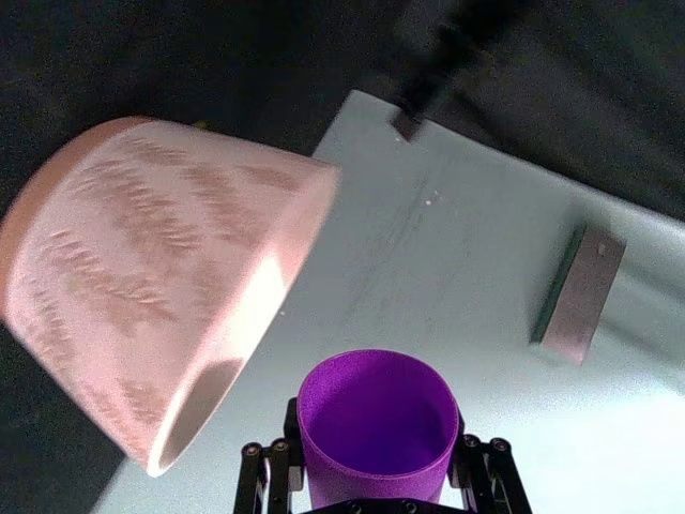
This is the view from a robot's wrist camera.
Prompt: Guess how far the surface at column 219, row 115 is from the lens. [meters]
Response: 0.234 m or so.

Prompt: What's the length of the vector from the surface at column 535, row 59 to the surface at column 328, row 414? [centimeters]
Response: approx 77.8 cm

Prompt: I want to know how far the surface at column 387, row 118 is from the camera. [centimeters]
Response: About 86.2 cm.

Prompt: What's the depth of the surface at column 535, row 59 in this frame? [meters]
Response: Somewhere near 0.729 m.

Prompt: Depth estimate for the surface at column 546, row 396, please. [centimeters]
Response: Looks like 79.1 cm.

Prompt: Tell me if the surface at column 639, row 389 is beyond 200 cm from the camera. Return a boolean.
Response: False

